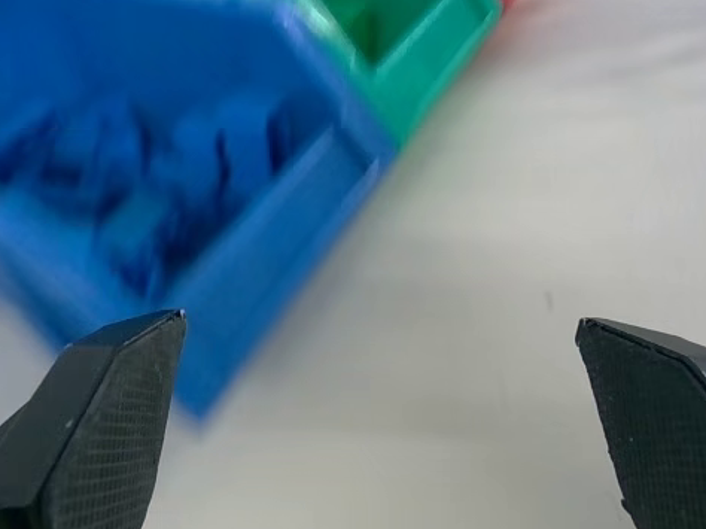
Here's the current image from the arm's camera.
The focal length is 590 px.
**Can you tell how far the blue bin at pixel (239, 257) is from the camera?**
It's roughly 16.8 cm from the lens.

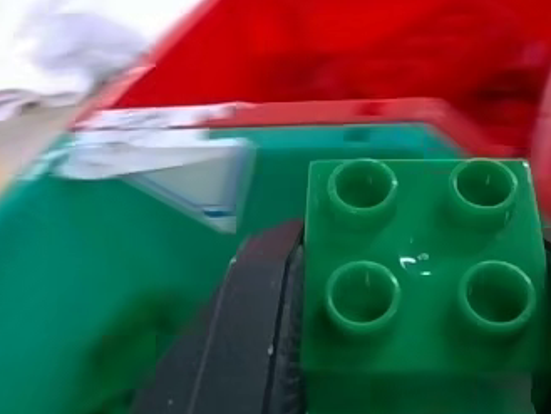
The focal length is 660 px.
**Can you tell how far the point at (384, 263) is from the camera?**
It's roughly 8.5 cm from the lens.

